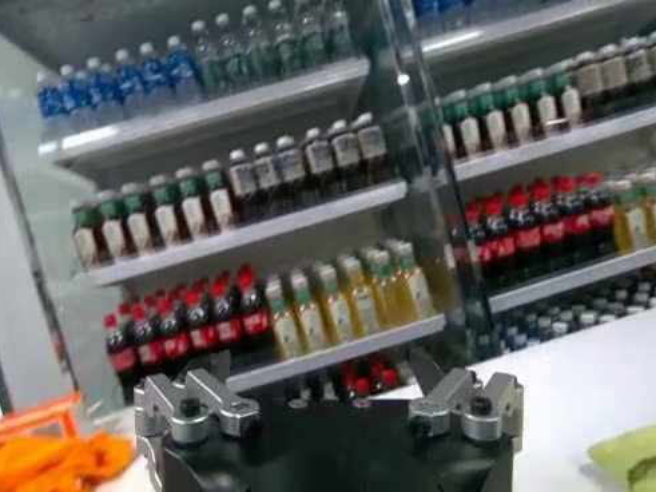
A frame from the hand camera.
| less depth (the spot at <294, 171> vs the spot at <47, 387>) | The spot at <294, 171> |
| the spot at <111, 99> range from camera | 109.8cm |
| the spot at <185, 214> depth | 110.9cm |
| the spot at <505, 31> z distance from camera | 118.9cm |
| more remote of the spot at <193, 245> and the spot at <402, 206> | The spot at <402, 206> |
